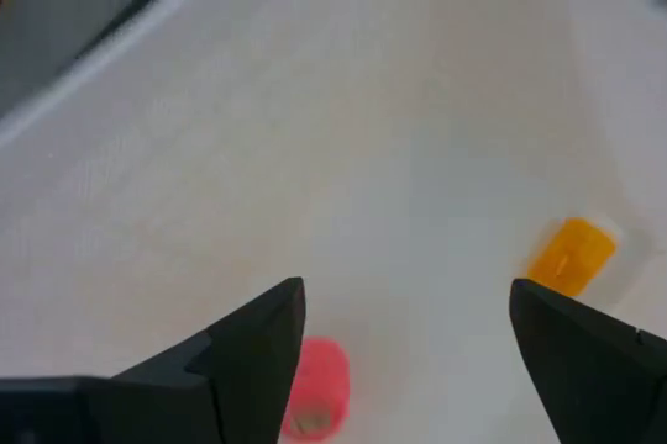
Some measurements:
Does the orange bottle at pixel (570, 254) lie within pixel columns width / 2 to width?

Yes.

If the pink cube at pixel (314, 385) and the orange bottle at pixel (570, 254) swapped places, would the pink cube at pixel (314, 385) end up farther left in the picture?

No.

